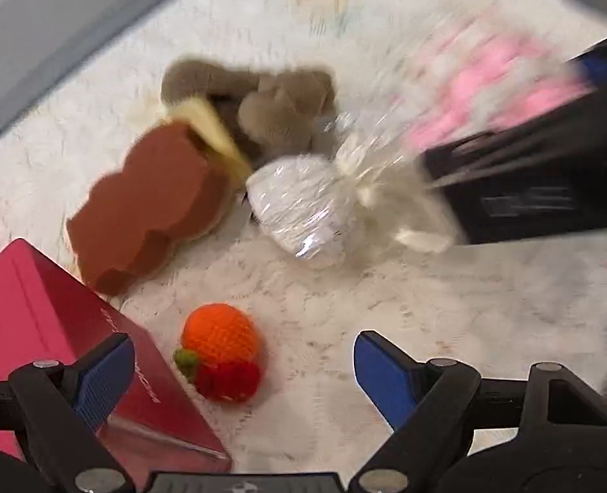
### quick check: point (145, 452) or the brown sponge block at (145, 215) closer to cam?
Point (145, 452)

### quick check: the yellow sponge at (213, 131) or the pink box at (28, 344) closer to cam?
The pink box

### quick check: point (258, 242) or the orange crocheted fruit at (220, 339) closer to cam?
The orange crocheted fruit at (220, 339)

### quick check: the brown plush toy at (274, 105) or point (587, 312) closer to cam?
Point (587, 312)

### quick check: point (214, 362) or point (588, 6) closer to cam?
Point (214, 362)

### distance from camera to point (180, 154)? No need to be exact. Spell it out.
Twenty-eight centimetres

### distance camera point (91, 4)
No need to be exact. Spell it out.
One hundred thirty-seven centimetres

